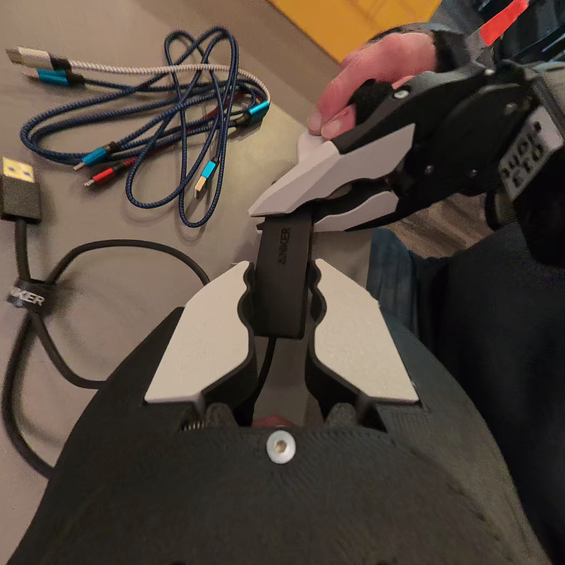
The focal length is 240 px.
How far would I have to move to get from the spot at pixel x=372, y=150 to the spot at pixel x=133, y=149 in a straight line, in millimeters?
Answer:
166
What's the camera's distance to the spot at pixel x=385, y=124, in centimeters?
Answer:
11.8
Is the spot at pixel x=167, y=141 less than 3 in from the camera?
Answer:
No
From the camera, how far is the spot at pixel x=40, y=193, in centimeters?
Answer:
14.3
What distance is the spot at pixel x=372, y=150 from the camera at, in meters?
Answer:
0.128
